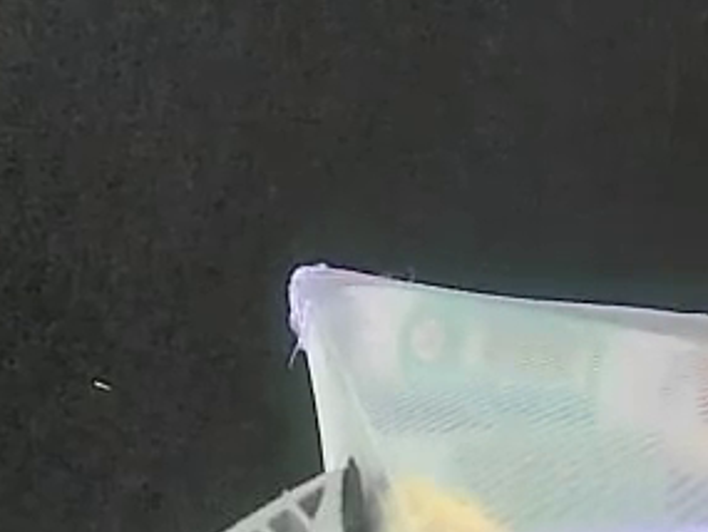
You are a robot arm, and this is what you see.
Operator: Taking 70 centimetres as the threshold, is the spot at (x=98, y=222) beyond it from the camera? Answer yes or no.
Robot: No
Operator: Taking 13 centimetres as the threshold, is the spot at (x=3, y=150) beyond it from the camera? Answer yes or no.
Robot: Yes
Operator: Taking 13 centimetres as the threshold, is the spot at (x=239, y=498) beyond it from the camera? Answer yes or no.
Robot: Yes
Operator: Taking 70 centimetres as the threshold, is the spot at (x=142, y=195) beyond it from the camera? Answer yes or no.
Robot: No
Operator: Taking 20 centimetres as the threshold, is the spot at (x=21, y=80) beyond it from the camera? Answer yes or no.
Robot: Yes
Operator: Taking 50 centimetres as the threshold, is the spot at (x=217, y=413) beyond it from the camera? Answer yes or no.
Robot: No
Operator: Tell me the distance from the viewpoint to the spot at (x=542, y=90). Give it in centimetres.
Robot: 30.6
